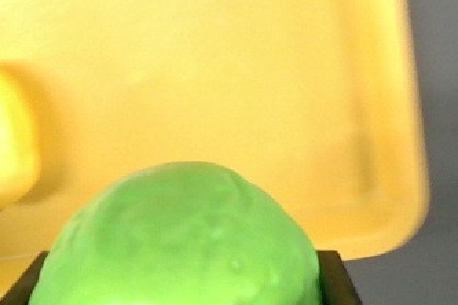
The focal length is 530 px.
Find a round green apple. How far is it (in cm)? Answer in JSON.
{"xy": [176, 290], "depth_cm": 11.0}
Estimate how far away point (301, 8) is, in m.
0.330
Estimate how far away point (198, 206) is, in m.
0.128
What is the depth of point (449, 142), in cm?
34.7
